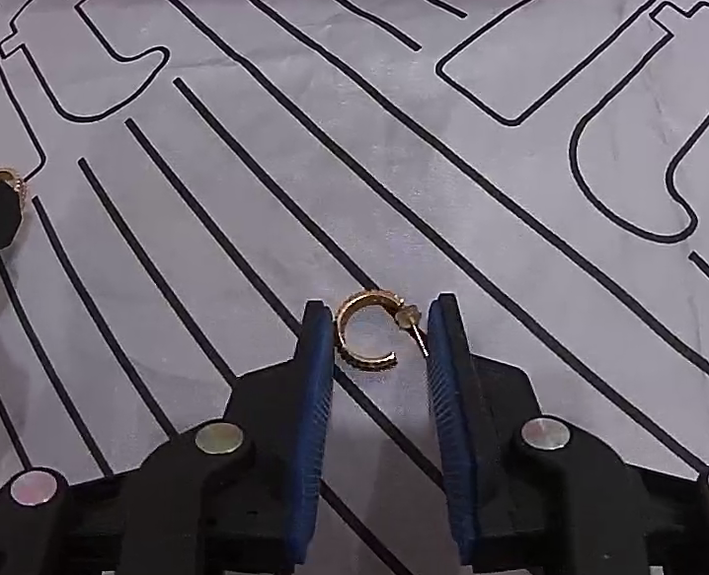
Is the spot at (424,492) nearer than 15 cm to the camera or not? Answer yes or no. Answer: Yes
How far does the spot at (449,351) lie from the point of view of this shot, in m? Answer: Approx. 0.105 m
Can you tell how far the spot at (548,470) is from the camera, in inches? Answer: Approx. 3.0 in
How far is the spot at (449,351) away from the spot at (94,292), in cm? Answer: Approx. 9.1 cm
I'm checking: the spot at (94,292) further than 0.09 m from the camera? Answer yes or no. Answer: Yes
